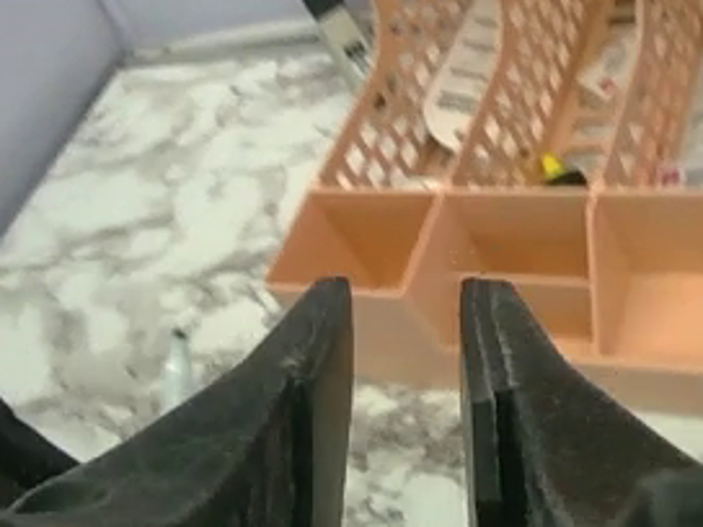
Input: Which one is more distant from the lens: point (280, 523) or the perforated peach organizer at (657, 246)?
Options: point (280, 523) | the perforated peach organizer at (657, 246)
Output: the perforated peach organizer at (657, 246)
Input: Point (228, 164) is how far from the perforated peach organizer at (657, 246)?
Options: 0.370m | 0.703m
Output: 0.370m
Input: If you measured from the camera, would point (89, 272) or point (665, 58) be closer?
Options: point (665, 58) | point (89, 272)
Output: point (665, 58)
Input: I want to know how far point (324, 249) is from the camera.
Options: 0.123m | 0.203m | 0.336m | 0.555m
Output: 0.555m
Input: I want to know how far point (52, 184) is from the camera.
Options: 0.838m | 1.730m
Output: 0.838m
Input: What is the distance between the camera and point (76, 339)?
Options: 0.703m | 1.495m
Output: 0.703m
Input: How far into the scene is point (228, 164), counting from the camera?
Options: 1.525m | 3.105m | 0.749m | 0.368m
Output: 0.749m
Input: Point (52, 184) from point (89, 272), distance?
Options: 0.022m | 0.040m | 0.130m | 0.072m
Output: 0.130m
